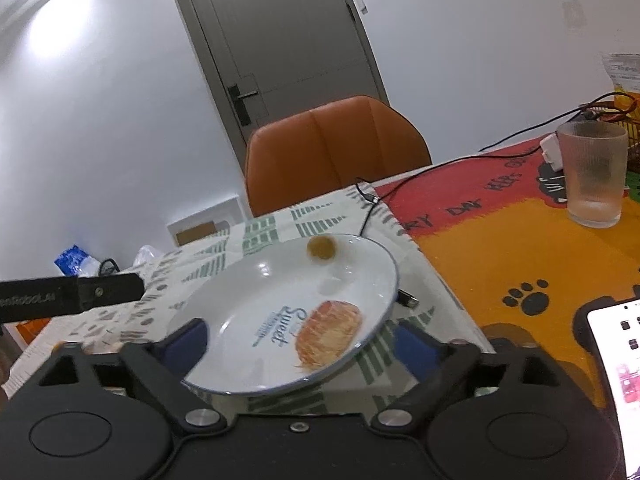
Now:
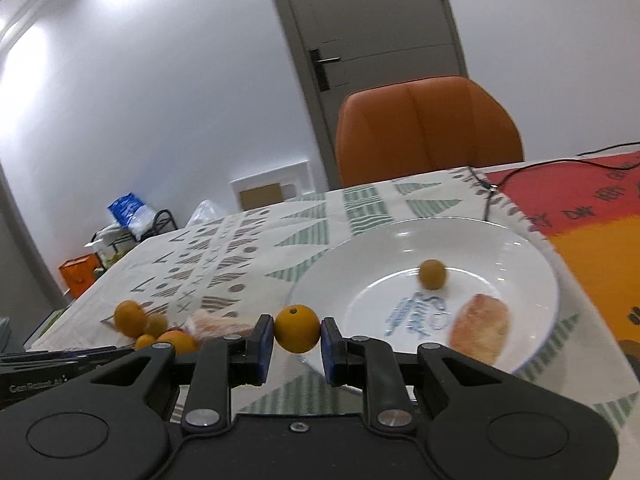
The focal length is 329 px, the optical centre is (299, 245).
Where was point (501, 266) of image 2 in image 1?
[358, 273]
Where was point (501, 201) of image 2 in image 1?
[380, 211]
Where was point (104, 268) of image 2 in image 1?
hidden
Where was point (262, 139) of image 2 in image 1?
[191, 179]
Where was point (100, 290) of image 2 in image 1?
[45, 337]
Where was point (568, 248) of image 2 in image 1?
[444, 244]
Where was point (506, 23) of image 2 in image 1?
[413, 35]
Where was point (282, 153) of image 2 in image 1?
[212, 191]
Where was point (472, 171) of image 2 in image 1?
[360, 187]
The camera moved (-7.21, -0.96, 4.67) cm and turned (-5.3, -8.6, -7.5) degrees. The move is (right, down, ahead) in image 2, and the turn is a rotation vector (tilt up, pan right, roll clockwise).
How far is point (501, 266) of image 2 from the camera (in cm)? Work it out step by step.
In image 1: (358, 273)
Lens distortion: too large to triangulate
Estimated depth ~ 22.9 cm
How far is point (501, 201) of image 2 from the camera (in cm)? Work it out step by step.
In image 1: (380, 211)
Lens distortion: too large to triangulate
Estimated depth ~ 33.5 cm
